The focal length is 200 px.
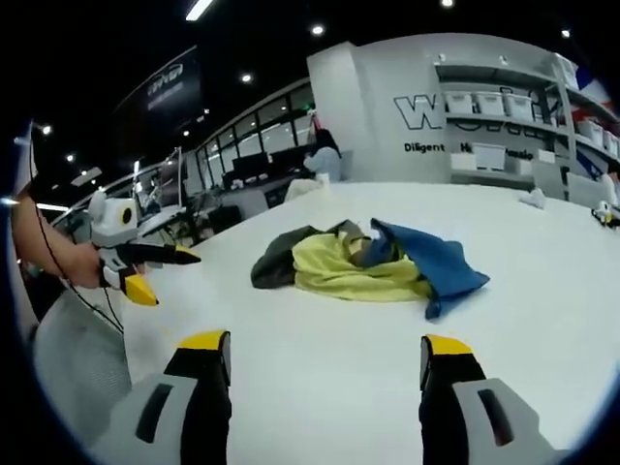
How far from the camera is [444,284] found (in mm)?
214

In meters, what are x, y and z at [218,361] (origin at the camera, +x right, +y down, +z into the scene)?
(-0.044, 0.052, 0.069)

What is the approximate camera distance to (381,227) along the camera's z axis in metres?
0.299

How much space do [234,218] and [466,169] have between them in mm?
2804

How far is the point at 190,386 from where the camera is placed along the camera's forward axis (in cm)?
4.9

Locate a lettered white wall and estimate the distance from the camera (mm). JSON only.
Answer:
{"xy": [387, 115], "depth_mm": 2192}

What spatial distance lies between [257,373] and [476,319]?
261 millimetres

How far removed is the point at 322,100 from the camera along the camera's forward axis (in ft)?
7.637

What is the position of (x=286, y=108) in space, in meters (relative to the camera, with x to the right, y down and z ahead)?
(-0.715, -2.705, 3.473)

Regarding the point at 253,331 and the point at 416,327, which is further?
the point at 253,331

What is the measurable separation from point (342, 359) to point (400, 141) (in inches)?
106.37

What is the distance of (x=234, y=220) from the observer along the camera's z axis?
8.586 feet

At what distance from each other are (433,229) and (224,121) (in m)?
5.710

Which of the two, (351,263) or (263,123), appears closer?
(351,263)

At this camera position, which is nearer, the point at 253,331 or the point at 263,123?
the point at 253,331

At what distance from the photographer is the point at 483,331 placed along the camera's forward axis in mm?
163

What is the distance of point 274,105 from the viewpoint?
357.1 cm

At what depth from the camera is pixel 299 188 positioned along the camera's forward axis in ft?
7.126
